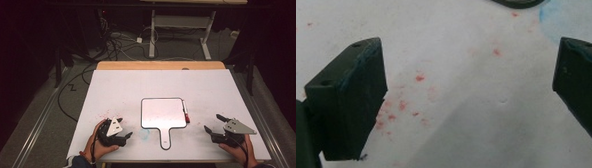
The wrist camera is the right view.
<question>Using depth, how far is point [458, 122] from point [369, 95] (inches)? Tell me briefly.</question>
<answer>Straight line: 1.9 inches.</answer>
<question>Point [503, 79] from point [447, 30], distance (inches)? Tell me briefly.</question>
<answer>Close to 1.9 inches.</answer>
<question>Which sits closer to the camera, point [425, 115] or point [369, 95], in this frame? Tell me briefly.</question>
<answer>Point [369, 95] sits closer.</answer>
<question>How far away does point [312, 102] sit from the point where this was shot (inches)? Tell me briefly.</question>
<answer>3.0 inches, roughly.</answer>
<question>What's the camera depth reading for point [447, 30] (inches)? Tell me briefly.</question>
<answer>It's 6.0 inches away.</answer>
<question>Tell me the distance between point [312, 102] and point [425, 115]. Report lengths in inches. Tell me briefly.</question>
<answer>The distance is about 2.5 inches.</answer>
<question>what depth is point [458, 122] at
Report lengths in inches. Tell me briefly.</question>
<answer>Roughly 4.9 inches from the viewpoint.</answer>
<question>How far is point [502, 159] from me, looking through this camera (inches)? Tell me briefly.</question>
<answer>Its depth is about 4.4 inches.</answer>
